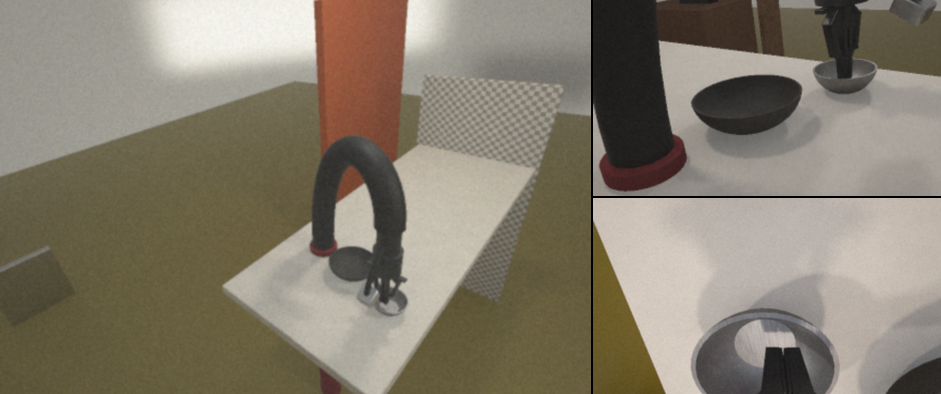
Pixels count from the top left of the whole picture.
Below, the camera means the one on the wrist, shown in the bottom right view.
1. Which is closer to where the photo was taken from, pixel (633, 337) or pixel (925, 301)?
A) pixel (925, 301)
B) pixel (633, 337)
A
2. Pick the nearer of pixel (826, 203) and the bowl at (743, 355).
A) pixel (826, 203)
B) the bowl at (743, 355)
A
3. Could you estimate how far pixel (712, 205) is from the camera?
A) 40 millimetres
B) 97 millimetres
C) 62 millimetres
B
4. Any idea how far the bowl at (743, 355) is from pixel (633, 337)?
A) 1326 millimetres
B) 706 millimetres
A
